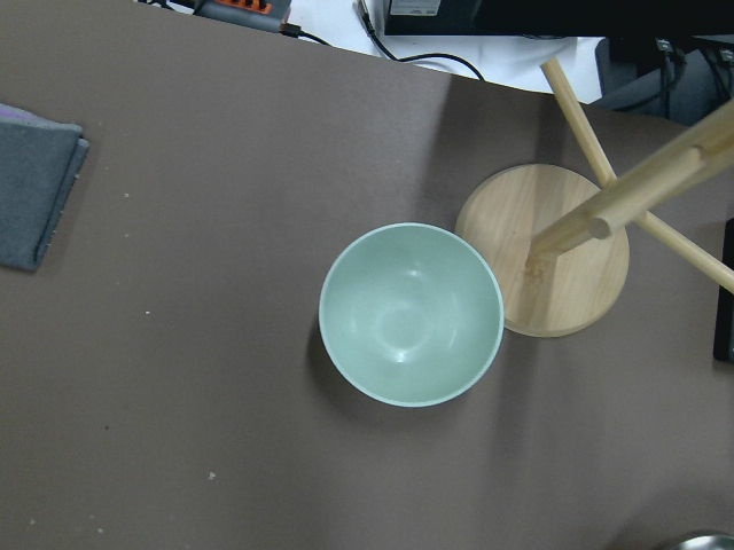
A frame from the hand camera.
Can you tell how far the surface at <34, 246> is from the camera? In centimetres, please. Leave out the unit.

42.1

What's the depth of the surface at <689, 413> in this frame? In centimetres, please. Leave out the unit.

43.8

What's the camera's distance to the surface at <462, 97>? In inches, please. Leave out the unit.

19.0

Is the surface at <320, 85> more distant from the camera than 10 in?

yes

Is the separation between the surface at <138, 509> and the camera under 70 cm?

yes

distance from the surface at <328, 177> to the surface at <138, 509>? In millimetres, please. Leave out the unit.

302

